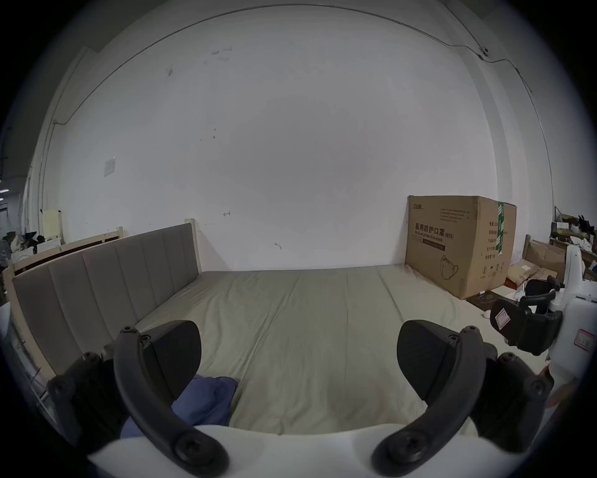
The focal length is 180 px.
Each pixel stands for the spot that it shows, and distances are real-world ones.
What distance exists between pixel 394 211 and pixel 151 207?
1829 millimetres

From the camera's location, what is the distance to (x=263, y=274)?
1076 mm

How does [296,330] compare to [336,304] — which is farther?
[336,304]

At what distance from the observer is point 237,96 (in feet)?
3.005

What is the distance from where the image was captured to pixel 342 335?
0.522 meters

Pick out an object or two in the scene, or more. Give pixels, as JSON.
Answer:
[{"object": "grey padded headboard", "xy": [106, 274]}]

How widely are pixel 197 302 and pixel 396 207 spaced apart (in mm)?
1306

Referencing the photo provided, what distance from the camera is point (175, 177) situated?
1.037 metres

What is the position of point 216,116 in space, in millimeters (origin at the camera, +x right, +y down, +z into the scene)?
(-571, -857, 950)

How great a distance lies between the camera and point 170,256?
2.654ft

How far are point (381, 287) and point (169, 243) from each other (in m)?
1.164

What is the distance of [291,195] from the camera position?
107.0 centimetres

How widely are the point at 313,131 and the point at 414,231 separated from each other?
3.101ft

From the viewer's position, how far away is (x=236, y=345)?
476 millimetres

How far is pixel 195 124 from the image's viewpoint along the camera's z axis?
0.956 meters

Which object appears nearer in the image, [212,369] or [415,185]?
[212,369]

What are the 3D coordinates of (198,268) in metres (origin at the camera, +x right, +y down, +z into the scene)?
(-0.698, 0.201, 1.092)
